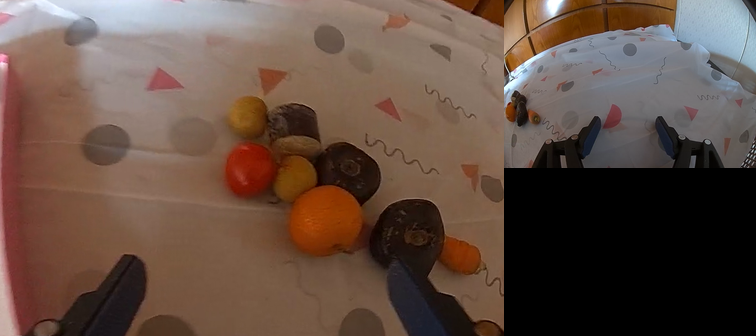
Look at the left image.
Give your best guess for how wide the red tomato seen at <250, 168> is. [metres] About 0.029 m across.
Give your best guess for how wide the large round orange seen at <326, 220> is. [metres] About 0.040 m across.
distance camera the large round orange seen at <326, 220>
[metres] Around 0.165 m.
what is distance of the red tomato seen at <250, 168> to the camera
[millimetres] 185 mm from the camera.
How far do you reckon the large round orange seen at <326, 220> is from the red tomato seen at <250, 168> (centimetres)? It's about 5.0 cm.
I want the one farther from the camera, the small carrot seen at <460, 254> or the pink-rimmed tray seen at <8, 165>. The small carrot is farther.
